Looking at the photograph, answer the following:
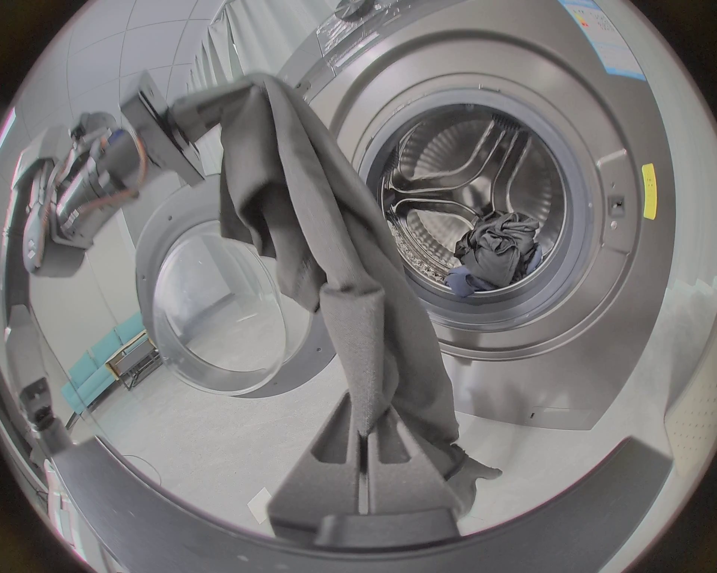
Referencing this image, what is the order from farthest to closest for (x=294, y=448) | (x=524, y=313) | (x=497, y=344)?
(x=294, y=448), (x=497, y=344), (x=524, y=313)

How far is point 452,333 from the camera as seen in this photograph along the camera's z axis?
12.31 inches

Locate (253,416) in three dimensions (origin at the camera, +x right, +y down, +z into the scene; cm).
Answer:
(-42.7, 52.6, 62.4)

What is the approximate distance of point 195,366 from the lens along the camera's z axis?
0.30 m

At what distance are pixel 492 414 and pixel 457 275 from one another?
1.103 ft

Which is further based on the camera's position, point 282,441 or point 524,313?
point 282,441

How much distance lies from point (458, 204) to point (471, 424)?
55.5 cm

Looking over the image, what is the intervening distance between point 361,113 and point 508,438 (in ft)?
2.25

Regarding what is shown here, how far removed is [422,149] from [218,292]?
584 mm

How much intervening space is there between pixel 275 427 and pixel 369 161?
2.655ft

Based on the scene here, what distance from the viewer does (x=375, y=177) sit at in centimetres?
28.3

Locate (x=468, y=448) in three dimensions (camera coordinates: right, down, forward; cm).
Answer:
(25.0, 37.4, 32.6)

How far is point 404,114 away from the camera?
0.18 meters

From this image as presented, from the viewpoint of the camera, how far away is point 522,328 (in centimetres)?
22.6

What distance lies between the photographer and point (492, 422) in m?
0.35

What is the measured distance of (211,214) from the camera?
0.853ft

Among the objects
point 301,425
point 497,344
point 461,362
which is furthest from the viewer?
point 301,425

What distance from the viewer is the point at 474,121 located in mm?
324

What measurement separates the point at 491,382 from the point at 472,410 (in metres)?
0.14

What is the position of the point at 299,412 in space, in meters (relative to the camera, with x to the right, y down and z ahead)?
(-0.213, 0.451, 0.596)

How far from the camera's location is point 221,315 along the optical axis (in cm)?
31.1

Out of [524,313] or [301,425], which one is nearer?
[524,313]

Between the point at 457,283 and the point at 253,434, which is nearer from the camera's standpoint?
the point at 457,283
